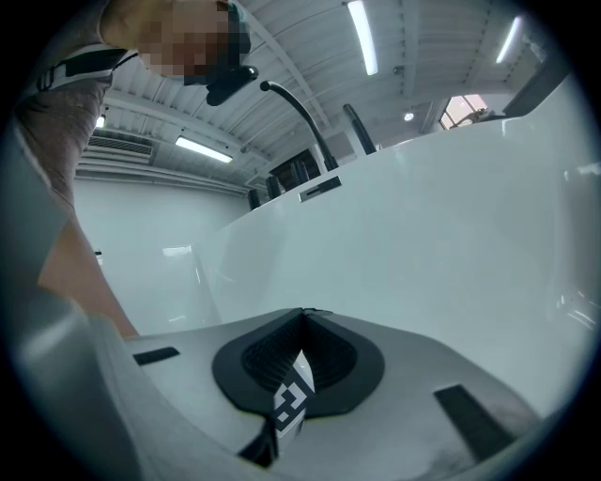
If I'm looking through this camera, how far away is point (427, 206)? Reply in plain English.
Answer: I'd say 21.9 centimetres.
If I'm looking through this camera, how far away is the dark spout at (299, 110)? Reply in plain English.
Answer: I'd say 34.2 centimetres.
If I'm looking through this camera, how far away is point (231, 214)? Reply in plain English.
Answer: I'd say 373.7 centimetres.
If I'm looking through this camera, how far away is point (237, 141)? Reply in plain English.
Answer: I'd say 232.0 centimetres.
